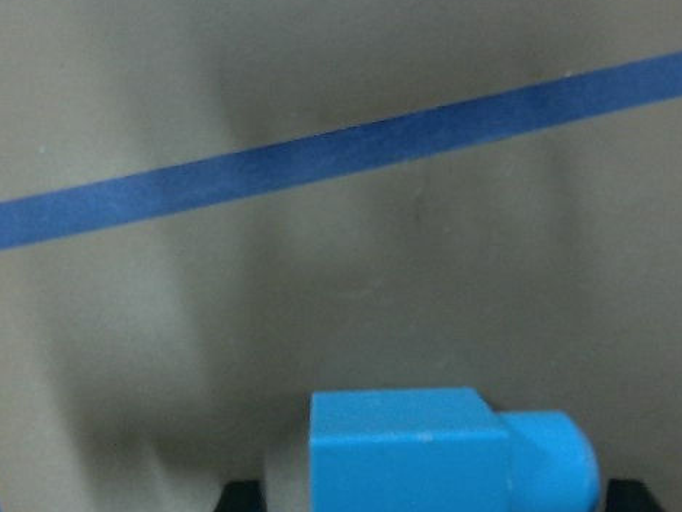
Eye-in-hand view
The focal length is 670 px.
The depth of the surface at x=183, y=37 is 144 millimetres.
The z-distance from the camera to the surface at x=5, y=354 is 149 millimetres.
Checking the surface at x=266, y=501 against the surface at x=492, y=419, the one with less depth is the surface at x=492, y=419.
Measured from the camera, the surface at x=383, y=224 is 148 millimetres away.
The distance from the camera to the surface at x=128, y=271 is 148 millimetres.
